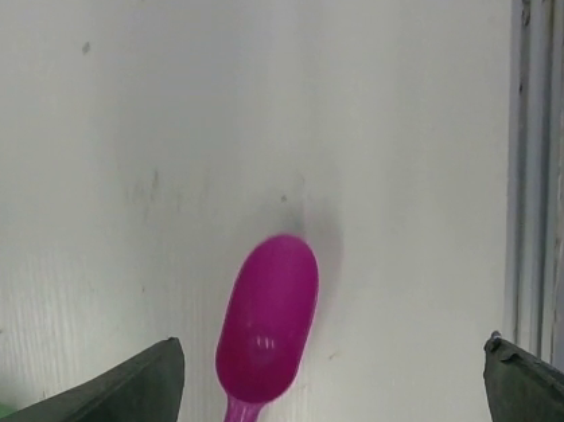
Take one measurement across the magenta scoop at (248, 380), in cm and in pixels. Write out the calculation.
Physical size: about 5.0 cm
Edge pixels: (216, 372), (286, 390)
Apparent size = sqrt((286 - 216)^2 + (390 - 372)^2) = 72 px
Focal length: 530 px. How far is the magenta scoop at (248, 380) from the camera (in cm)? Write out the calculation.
Depth = focal length * physical size / apparent size = 530 * 5.0 / 72 = 36.8 cm
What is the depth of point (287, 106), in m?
0.39
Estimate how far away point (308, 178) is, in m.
0.40
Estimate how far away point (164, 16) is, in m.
0.37
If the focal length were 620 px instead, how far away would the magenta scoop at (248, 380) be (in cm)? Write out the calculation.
Depth = focal length * physical size / apparent size = 620 * 5.0 / 72 = 43.1 cm
